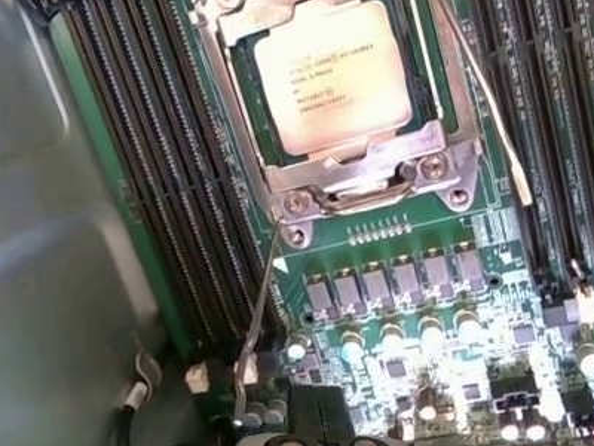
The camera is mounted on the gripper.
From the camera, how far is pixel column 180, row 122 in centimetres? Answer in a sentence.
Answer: Pixel column 180, row 122 sits 20.3 centimetres from the camera.
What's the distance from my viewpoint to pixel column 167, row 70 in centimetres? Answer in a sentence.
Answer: Pixel column 167, row 70 is at a depth of 20.0 centimetres.
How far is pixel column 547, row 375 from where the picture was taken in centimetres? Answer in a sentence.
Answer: Pixel column 547, row 375 sits 20.9 centimetres from the camera.
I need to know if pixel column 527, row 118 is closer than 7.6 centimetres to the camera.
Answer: No.
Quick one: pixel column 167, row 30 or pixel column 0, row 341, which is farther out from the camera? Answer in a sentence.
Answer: Of pixel column 0, row 341 and pixel column 167, row 30, the one with the larger depth is pixel column 167, row 30.
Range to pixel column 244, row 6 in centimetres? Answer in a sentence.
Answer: From the viewpoint of this photo, pixel column 244, row 6 is 18.4 centimetres away.
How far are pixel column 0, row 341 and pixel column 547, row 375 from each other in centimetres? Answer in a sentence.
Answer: The segment joining pixel column 0, row 341 and pixel column 547, row 375 has a length of 18.0 centimetres.
